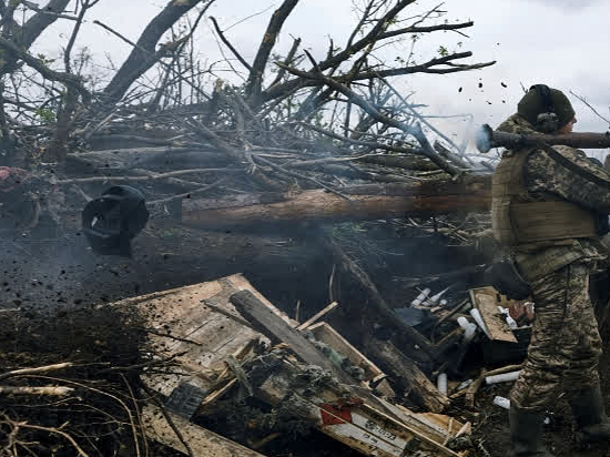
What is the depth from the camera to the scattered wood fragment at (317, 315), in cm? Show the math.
Edges: (298, 330), (338, 302)
Real size across the view ~ 43.9 cm
Apparent size = sqrt((338 - 298)**2 + (330 - 302)**2) = 49 px
Focal length ~ 740 px
Depth = focal length * real size / apparent size = 740 * 43.9 / 49 = 663.0 cm
